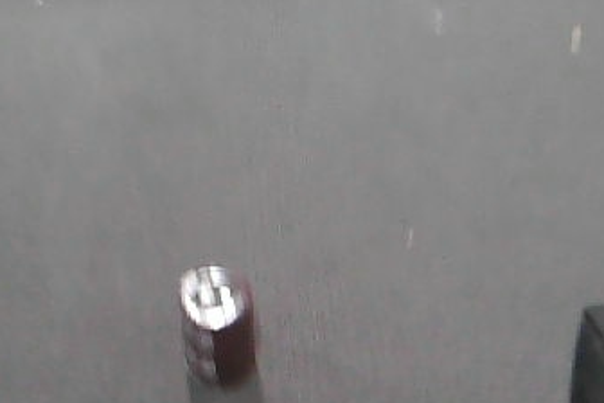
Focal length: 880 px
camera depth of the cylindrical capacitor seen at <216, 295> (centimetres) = 36
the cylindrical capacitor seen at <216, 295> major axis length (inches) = 2
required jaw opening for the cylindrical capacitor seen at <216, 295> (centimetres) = 3
